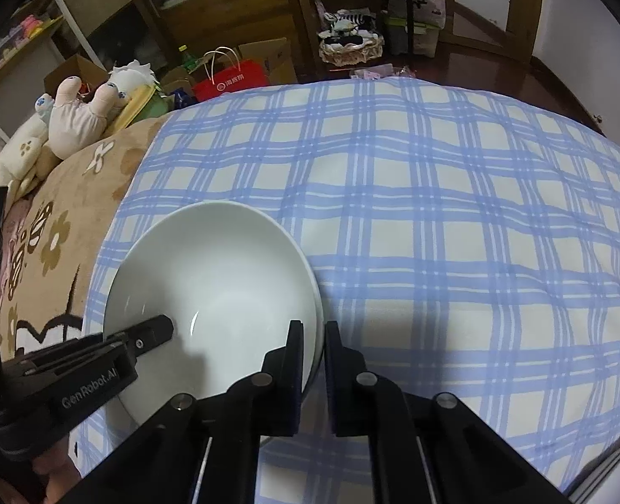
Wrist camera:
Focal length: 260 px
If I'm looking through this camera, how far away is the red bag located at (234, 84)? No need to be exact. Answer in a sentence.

From where the picture was taken, the red bag located at (234, 84) is about 68 cm away.

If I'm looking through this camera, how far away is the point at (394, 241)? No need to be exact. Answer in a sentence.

From where the picture was taken, the point at (394, 241) is about 16 cm away.

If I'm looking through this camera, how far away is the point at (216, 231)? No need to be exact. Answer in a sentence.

From where the picture was taken, the point at (216, 231) is about 15 cm away.

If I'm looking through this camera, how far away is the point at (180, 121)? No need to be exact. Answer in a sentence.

From where the picture was taken, the point at (180, 121) is about 28 cm away.

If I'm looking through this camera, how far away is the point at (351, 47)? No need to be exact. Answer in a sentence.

From where the picture was taken, the point at (351, 47) is about 77 cm away.

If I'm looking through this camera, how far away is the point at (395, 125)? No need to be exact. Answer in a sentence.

From where the picture was taken, the point at (395, 125) is about 20 cm away.

